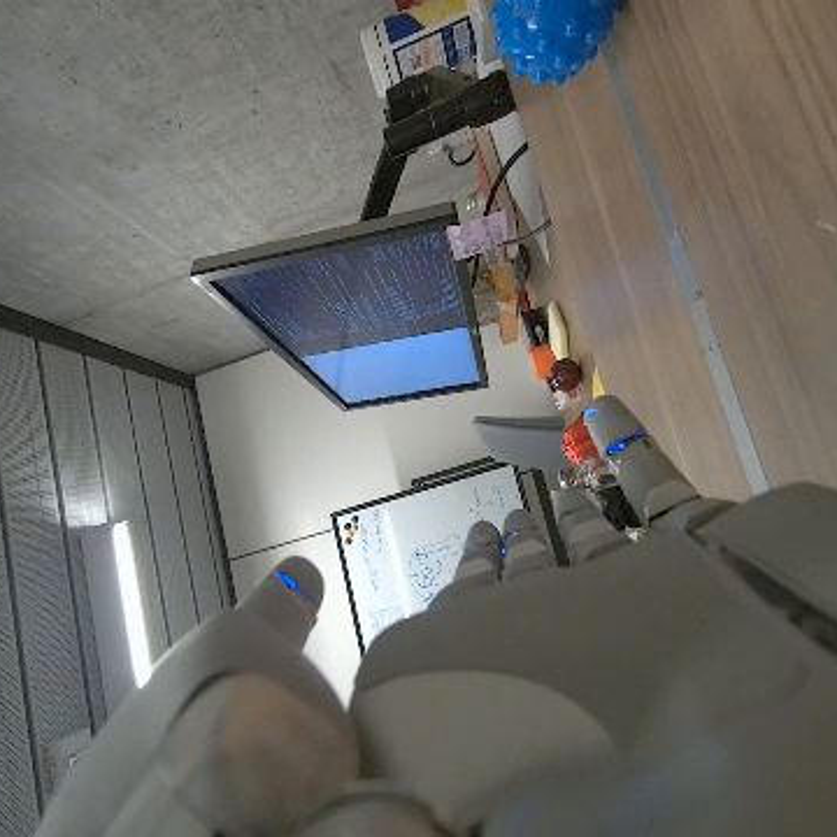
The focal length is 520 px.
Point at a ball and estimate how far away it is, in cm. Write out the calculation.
Location: (559, 36)
Endpoints: (496, 43), (603, 43)
Span in the image = 603 − 496 = 107 px
Physical span ≈ 5.2 cm
Distance = focal length × physical span / span in the image = 520 × 5.2 / 107 = 25.3 cm
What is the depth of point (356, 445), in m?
2.46
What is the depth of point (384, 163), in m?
0.87
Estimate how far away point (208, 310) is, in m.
2.08
